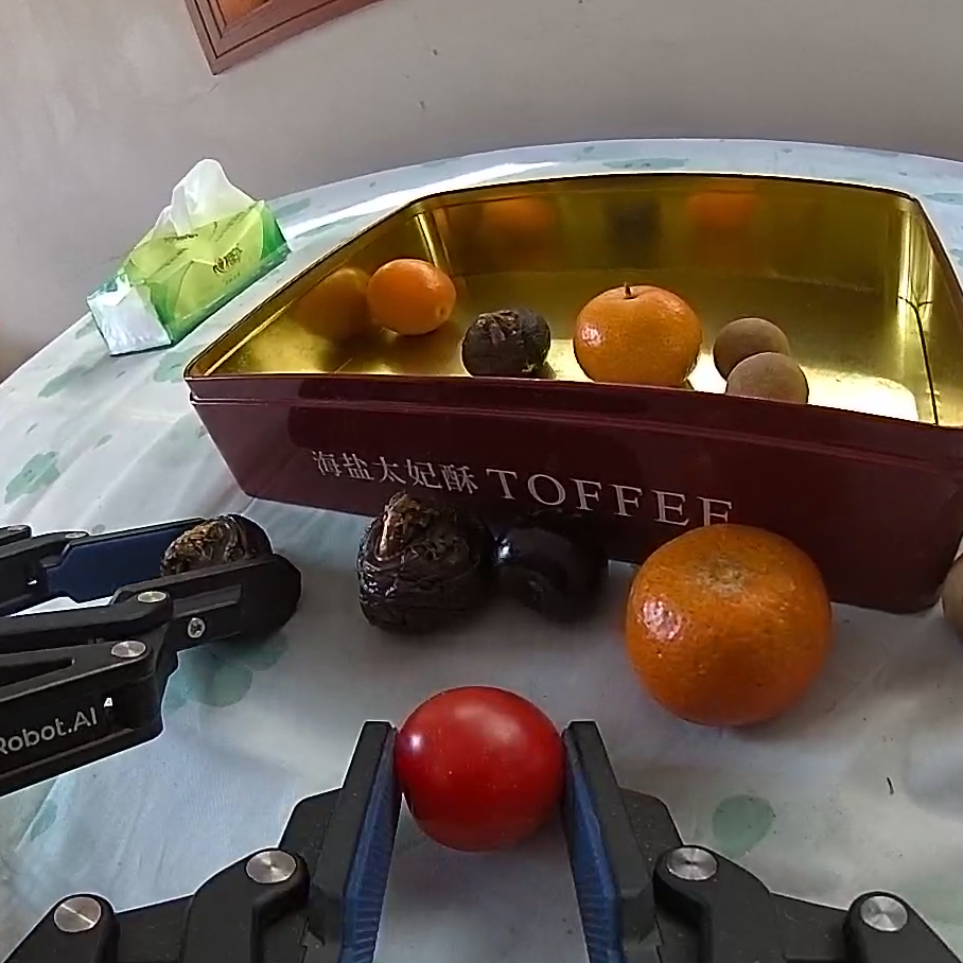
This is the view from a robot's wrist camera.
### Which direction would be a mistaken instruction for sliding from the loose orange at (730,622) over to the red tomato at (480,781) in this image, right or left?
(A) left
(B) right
(B)

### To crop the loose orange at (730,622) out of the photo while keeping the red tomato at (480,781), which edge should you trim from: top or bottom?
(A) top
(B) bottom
(A)

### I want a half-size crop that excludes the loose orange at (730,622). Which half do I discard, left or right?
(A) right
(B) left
(A)

